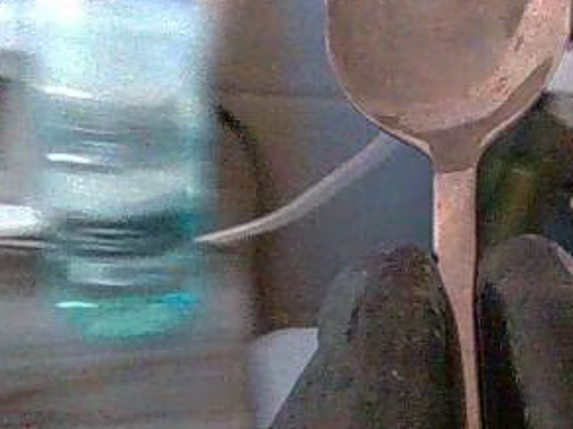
In this image, the depth of the surface at (95, 245) is roughly 0.36 metres.
Comparing the surface at (475, 365) and the surface at (85, 20), the smaller distance from the camera belongs to the surface at (475, 365).
The photo places the surface at (491, 71) at a depth of 0.12 metres.
As the crow flies, the surface at (191, 374) to the surface at (491, 71) is 0.26 metres.
